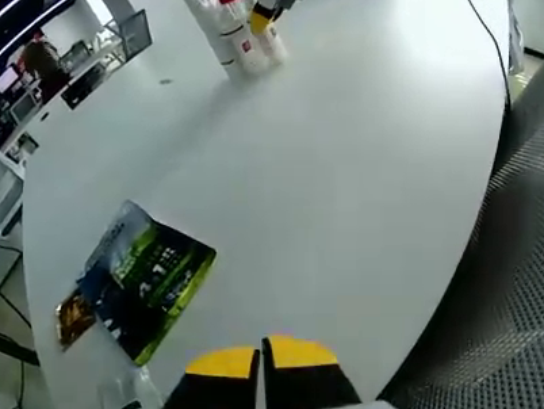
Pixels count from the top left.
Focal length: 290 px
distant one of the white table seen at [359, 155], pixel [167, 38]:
pixel [167, 38]
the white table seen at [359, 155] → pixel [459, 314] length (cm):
15.3
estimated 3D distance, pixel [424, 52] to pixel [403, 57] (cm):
3.7
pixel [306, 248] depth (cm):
20.1
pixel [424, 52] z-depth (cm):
31.1
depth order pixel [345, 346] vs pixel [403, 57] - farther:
pixel [403, 57]
